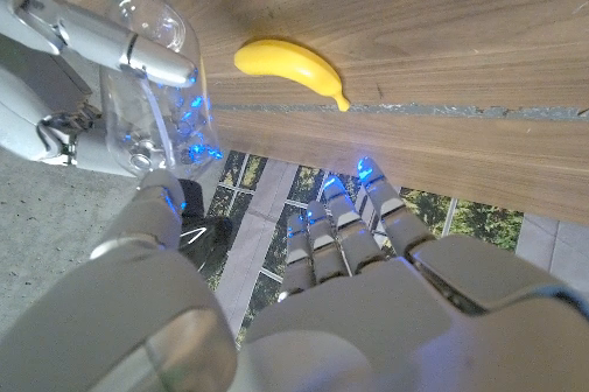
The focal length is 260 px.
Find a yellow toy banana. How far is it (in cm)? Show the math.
Position in the image: (271, 57)
Edges: (242, 47), (340, 86)
Size in the image = √((340 - 242)² + (86 - 47)²) = 105 px
Actual size ≈ 13.1 cm
Distance = focal length · actual size / size in the image = 260 · 13.1 / 105 = 32.4 cm
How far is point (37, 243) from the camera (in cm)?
65.0
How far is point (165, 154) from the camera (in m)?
0.174
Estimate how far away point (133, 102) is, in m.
0.156
